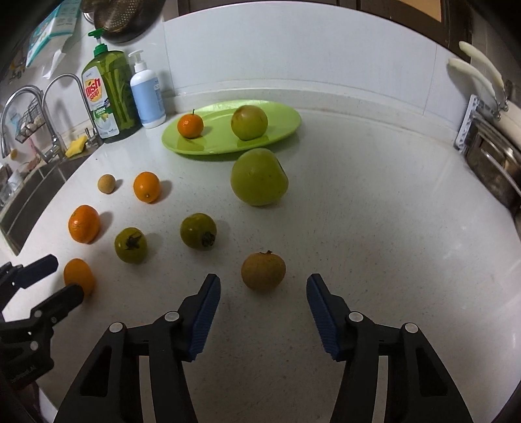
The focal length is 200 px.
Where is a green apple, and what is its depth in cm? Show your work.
Position in the image: (259, 179)
Opposite edges: (243, 153), (271, 203)
Span in pixels = sqrt((271 - 243)^2 + (203 - 153)^2) = 57 px
True span: about 4.7 cm
Distance = focal length * true span / span in pixels = 200 * 4.7 / 57 = 16.5 cm
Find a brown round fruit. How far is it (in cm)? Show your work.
Position in the image: (263, 270)
Opposite edges: (245, 260), (280, 282)
Span in pixels = sqrt((280 - 245)^2 + (282 - 260)^2) = 41 px
True span: about 2.6 cm
Distance = focal length * true span / span in pixels = 200 * 2.6 / 41 = 12.7 cm
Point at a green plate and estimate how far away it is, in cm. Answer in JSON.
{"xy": [218, 138], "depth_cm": 27.0}
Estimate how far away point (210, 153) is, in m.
0.215
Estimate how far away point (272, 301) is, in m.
0.127
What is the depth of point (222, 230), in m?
0.167
